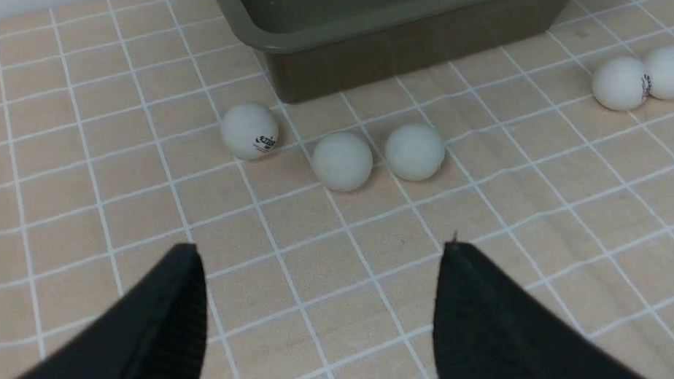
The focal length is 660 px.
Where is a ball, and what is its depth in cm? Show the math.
Pixel: (341, 159)
Edge pixels: (312, 161), (372, 161)
Apparent span = 372 - 312 = 60 px
Real span ≈ 3.9 cm
Depth = focal length × real span / apparent span = 660 × 3.9 / 60 = 42.9 cm
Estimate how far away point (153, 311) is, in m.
0.089
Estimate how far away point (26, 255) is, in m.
0.414
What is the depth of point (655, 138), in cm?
48.2
